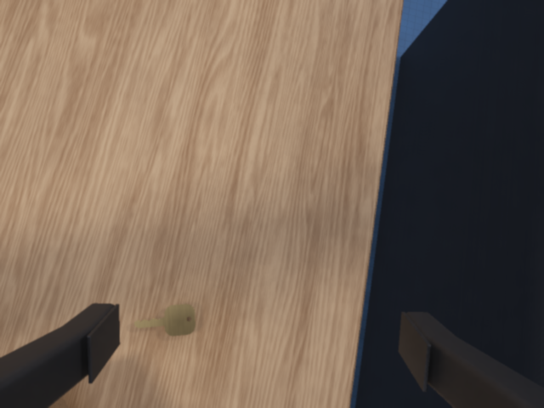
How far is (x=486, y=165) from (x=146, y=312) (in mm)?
736

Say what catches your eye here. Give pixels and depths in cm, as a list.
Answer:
- key (173, 320): 35.5 cm

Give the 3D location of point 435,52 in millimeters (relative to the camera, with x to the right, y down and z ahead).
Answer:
(455, -422, 1207)

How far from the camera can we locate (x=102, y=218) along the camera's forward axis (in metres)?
0.367

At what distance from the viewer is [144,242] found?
0.368 m

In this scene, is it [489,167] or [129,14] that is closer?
[129,14]

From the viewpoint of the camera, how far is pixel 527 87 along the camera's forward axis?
2.547 feet

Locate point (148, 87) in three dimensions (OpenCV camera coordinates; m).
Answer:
(-0.113, -0.106, 0.398)

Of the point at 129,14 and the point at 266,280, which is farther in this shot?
the point at 129,14

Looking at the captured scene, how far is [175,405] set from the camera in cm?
34.6

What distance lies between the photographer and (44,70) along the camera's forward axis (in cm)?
38.6

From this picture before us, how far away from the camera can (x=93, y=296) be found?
353 millimetres

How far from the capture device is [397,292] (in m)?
1.116

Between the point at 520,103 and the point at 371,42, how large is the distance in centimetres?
48.8

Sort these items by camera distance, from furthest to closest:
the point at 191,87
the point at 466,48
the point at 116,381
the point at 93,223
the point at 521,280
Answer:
the point at 466,48 > the point at 521,280 > the point at 191,87 > the point at 93,223 > the point at 116,381

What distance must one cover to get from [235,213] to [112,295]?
0.122 m

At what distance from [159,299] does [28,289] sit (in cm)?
10.3

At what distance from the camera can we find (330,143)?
414 mm
